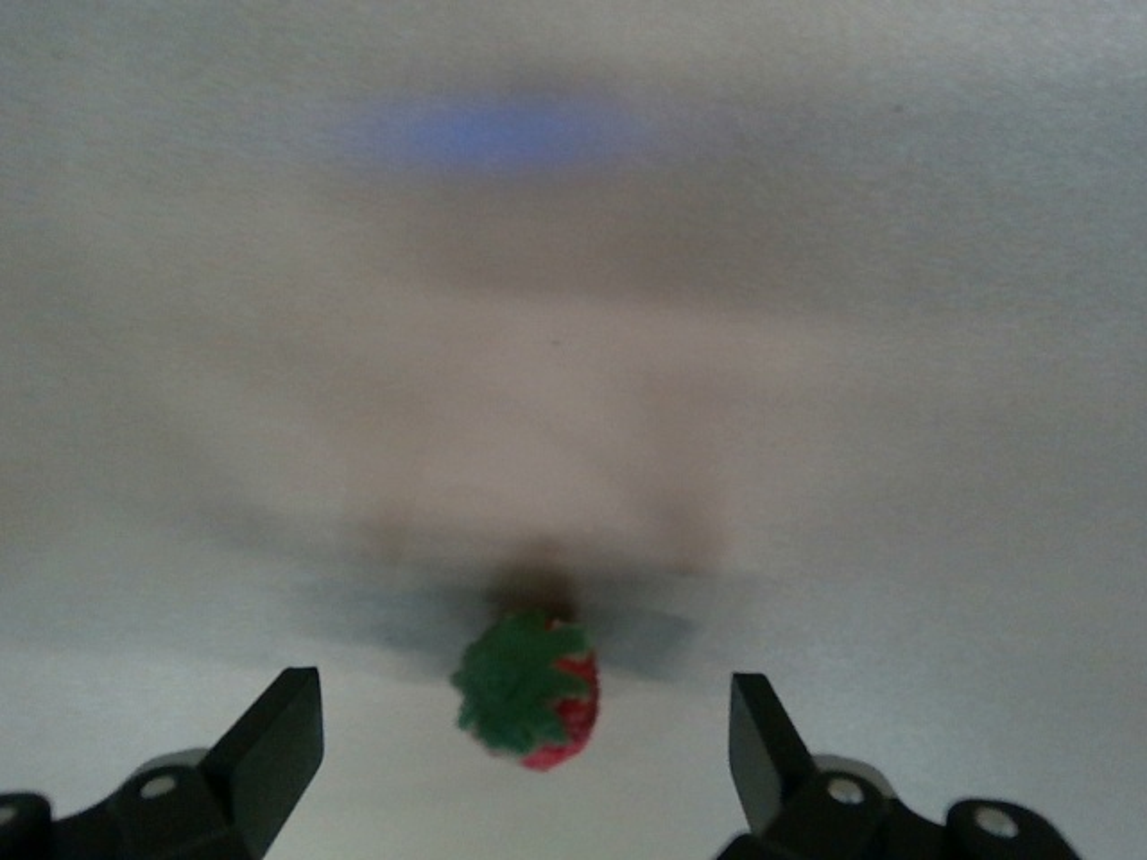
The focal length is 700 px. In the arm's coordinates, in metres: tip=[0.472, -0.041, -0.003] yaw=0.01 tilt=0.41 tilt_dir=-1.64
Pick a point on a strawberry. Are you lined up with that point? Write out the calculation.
Strawberry: pixel (527, 676)
Where the gripper would land: (532, 685)
Error right in the picture ≈ 0.000 m
Error up in the picture ≈ 0.017 m
Picture right, in the arm's axes = (cos(yaw), sin(yaw)) = (cos(0.01), sin(0.01)) = (1.000, 0.010)
Picture up, in the arm's axes = (-sin(yaw), cos(yaw)) = (-0.010, 1.000)
Move = error right × picture right + error up × picture up = 0.000 × (1.000, 0.010) + 0.017 × (-0.010, 1.000) = (0.000, 0.017) m
Target = tip + move = (0.472, -0.041) + (0.000, 0.017) = (0.472, -0.024) m
Length of the move = √(0.000² + 0.017²) = 0.017 m
Lined up (within 0.02 m)? 0.017 < 0.02, so yes
